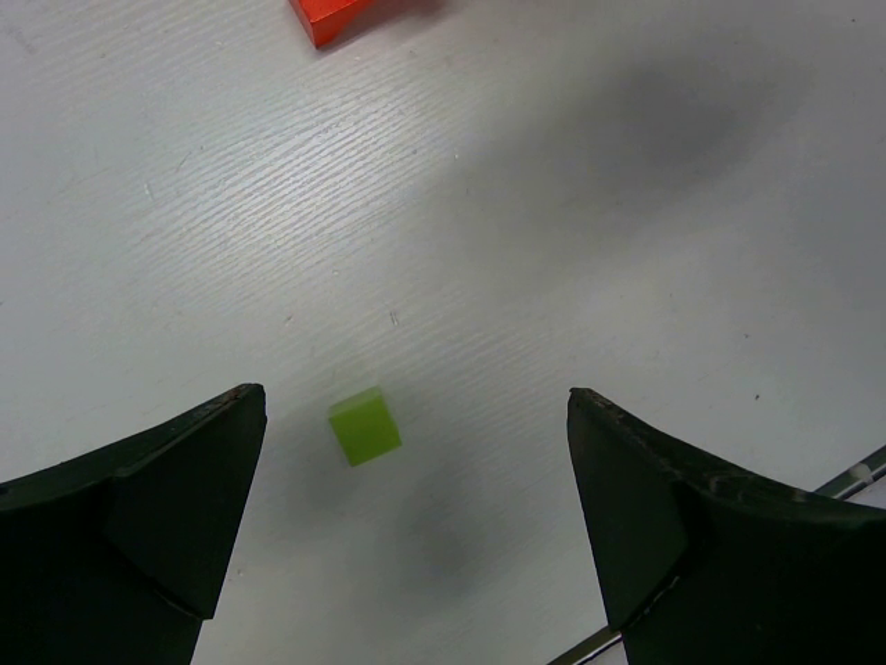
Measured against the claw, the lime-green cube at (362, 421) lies left.
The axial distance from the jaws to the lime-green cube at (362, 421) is 4.3 centimeters.
